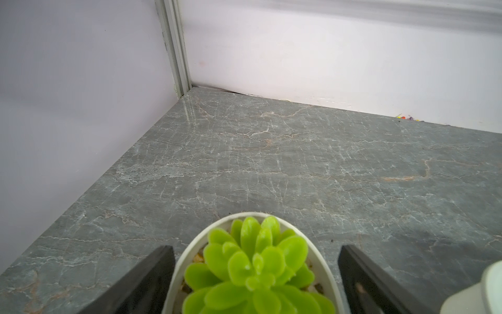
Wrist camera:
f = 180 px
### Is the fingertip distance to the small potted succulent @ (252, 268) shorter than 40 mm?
Yep.

